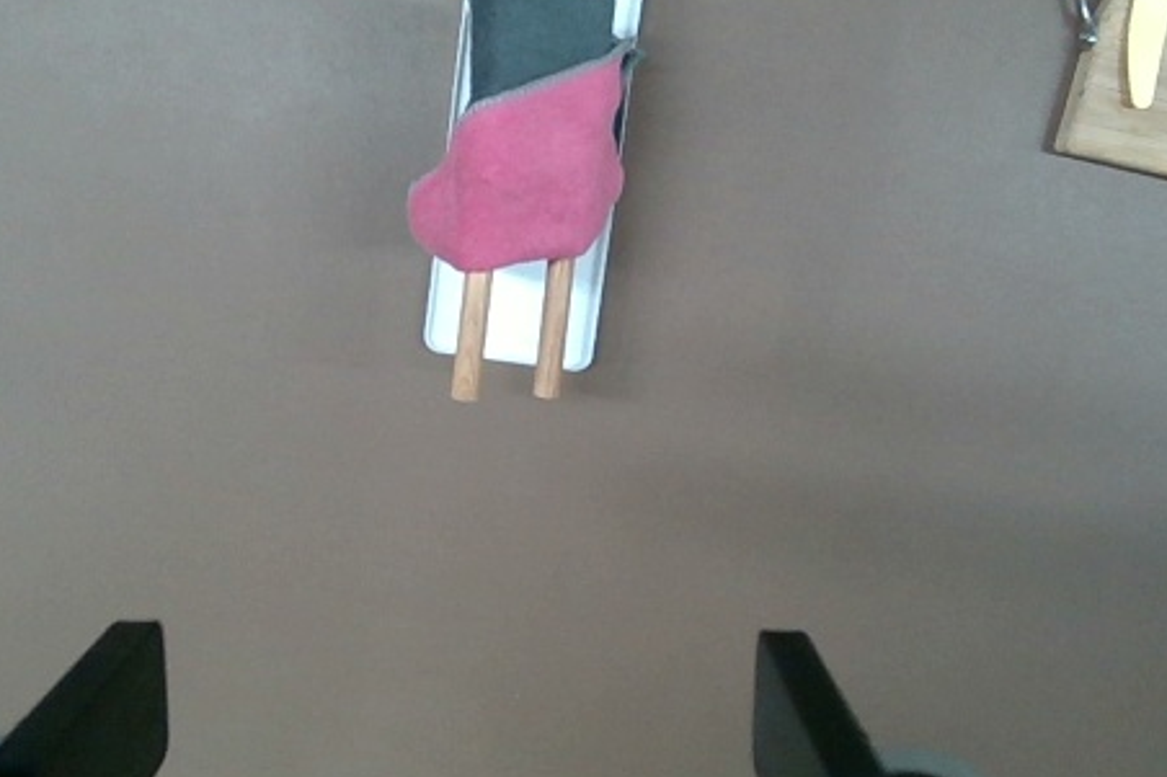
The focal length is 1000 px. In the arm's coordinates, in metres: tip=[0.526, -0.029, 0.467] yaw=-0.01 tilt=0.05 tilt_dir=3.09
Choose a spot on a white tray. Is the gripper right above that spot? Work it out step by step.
White tray: at (522, 336)
Where the gripper would land: (541, 361)
Error right in the image ≈ -0.012 m
Error up in the image ≈ 0.010 m
Image right, in the arm's axes = (cos(yaw), sin(yaw)) = (cos(-0.01), sin(-0.01)) = (1.000, -0.010)
Image up, in the arm's axes = (-sin(yaw), cos(yaw)) = (0.010, 1.000)
Move = error right · image right + error up · image up = -0.012 · (1.000, -0.010) + 0.010 · (0.010, 1.000) = (-0.012, 0.010) m
Target = tip + move = (0.526, -0.029) + (-0.012, 0.010) = (0.514, -0.019) m
Distance to move = √((-0.012)² + 0.010²) = 0.016 m
Lined up (within 0.02 m)? 0.016 < 0.02, so yes
